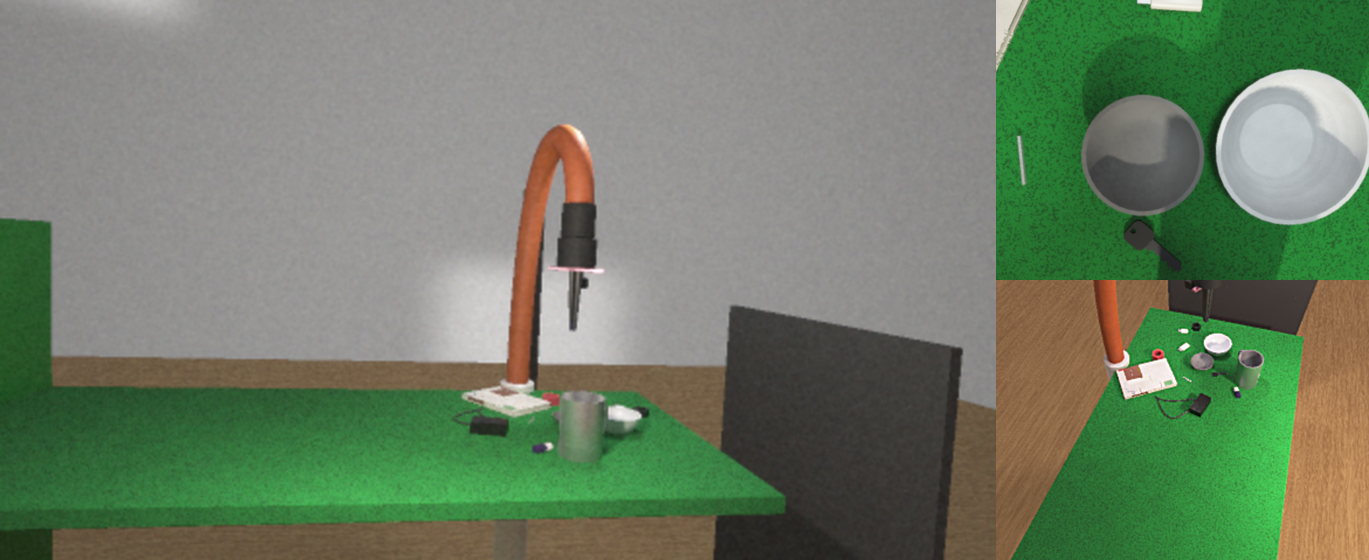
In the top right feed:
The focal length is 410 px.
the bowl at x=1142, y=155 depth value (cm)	28.3
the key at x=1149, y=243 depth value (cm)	29.5
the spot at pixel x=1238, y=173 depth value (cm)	28.4
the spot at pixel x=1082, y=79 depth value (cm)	27.4
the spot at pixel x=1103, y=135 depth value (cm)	27.3
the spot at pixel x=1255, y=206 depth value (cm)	27.2
